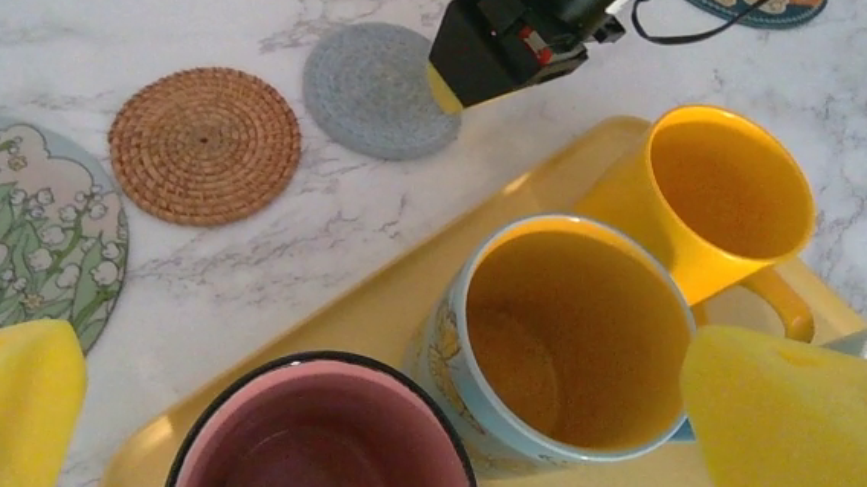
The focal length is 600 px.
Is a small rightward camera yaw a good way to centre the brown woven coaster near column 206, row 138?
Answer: no
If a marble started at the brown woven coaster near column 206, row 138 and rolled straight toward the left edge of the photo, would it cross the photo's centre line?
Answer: no
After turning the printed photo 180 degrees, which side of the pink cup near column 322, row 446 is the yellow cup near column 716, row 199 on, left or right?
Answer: left
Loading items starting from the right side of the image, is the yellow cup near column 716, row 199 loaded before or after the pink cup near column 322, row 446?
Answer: before
